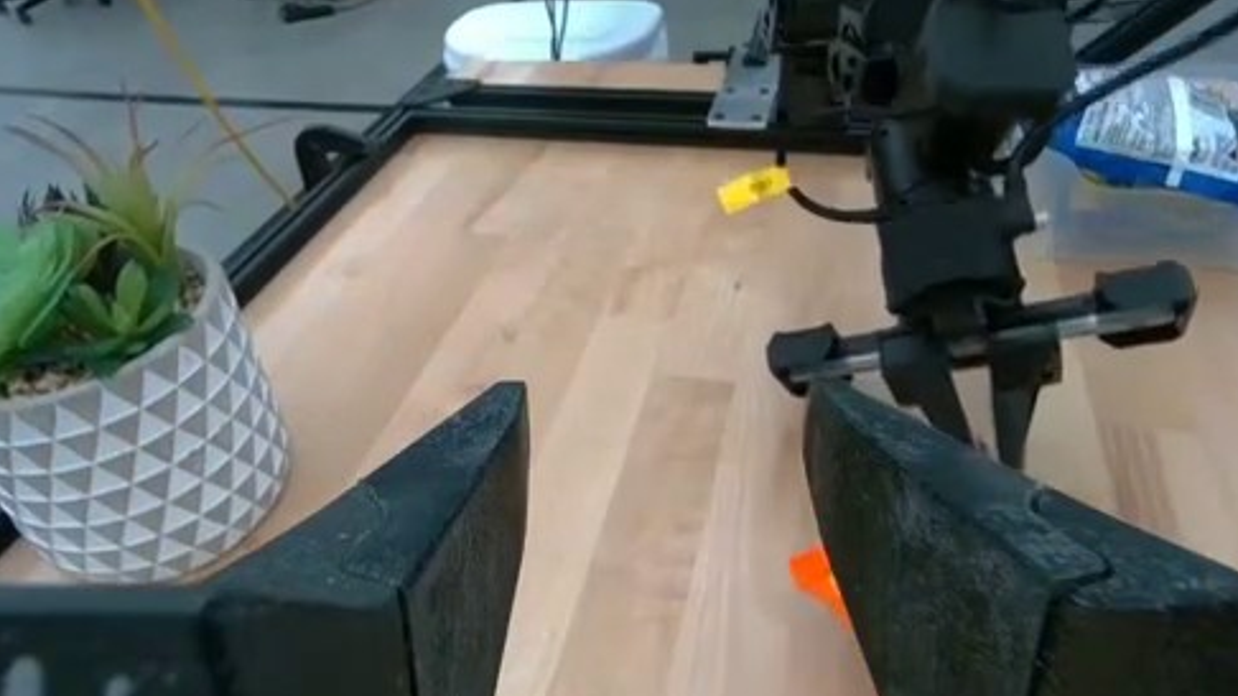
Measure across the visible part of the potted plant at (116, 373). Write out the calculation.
True span ~ 18.0 cm
Endpoints: (3, 225), (242, 536)
Span in the image = sqrt((242 - 3)**2 + (536 - 225)**2) = 392 px
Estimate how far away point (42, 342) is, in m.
0.340
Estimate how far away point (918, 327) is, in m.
0.374
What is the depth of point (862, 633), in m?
0.088
